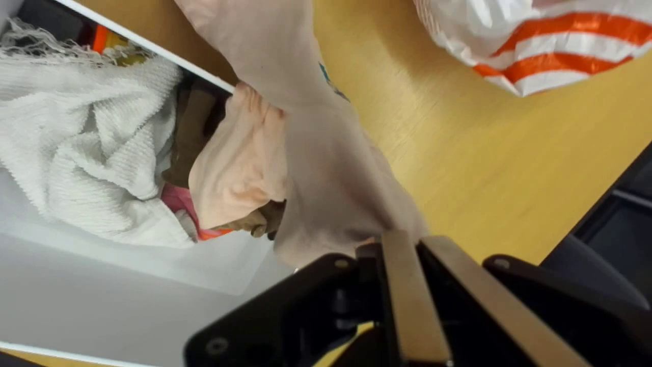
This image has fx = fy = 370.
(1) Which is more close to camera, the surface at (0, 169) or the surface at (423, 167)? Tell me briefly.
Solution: The surface at (0, 169), I think.
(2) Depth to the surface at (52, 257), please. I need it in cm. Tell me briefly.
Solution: Close to 45.5 centimeters.
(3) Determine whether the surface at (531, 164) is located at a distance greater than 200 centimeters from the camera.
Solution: No
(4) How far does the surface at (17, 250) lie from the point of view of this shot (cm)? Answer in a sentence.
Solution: It's roughly 43.6 centimeters from the lens.
